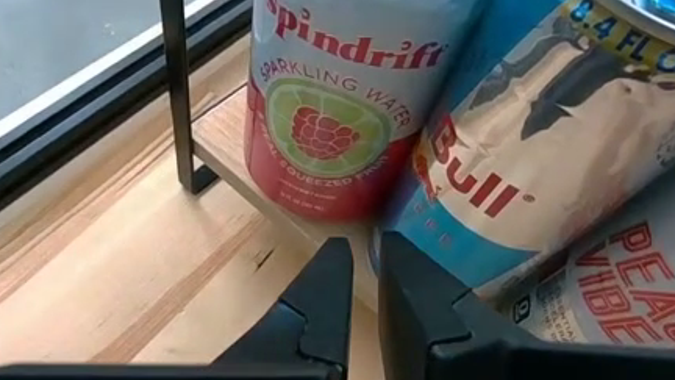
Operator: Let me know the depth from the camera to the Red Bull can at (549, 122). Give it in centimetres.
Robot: 10.2 cm
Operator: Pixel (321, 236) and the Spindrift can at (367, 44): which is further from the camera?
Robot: Pixel (321, 236)
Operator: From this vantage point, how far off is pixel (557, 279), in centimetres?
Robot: 14.8 cm
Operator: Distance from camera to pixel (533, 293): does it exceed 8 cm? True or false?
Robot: True
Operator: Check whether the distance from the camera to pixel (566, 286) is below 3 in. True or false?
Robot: False
